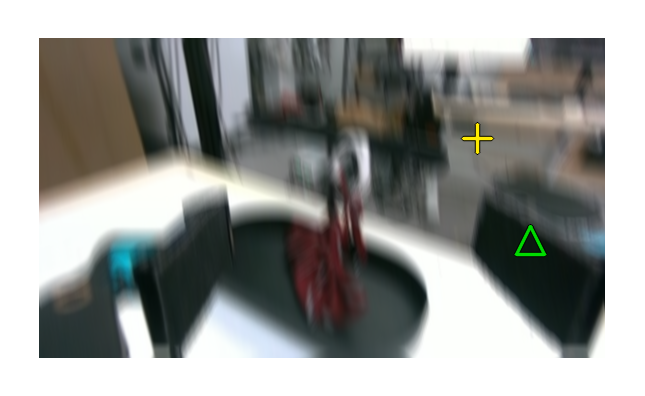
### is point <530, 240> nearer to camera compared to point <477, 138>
Yes.

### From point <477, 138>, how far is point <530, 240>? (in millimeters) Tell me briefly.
The 3D distance between point <477, 138> and point <530, 240> comes to 1867 mm.

